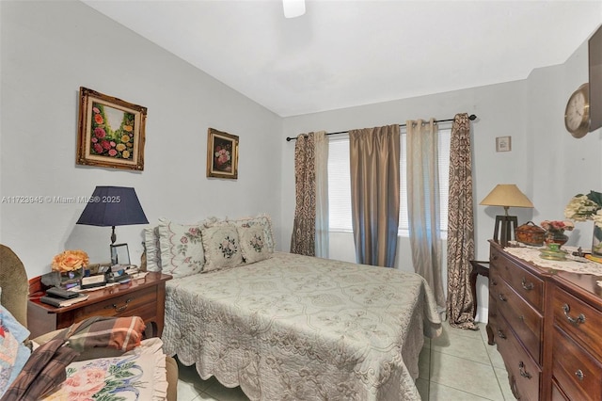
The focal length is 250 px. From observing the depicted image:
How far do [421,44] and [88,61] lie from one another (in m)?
2.53

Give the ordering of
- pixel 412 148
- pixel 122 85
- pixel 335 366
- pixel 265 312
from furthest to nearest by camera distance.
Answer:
pixel 412 148, pixel 122 85, pixel 265 312, pixel 335 366

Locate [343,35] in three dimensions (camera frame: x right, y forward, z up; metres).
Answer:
(0.34, 1.97, 1.29)

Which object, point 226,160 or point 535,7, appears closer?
point 535,7

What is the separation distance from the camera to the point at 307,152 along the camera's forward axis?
360 cm

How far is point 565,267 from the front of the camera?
51.5 inches

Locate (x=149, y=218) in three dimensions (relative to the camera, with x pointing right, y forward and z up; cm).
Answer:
(-129, 214, -16)

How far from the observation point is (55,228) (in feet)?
5.29

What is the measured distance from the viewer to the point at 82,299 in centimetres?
135

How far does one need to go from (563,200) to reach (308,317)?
243 centimetres

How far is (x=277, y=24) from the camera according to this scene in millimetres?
1871

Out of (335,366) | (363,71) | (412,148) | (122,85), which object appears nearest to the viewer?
(335,366)

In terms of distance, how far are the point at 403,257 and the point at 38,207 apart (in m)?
3.35

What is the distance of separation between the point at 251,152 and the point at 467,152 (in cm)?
254

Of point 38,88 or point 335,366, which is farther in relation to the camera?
point 38,88

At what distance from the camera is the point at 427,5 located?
166 centimetres

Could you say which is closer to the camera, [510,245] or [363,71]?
[510,245]

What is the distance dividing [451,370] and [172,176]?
286 centimetres

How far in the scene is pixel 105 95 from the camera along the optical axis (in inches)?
71.9

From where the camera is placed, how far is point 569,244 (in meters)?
2.08

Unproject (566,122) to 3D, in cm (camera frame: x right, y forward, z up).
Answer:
(222, 210, 65)

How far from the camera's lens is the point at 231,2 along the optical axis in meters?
1.66

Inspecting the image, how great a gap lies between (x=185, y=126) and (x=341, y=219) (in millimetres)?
2226
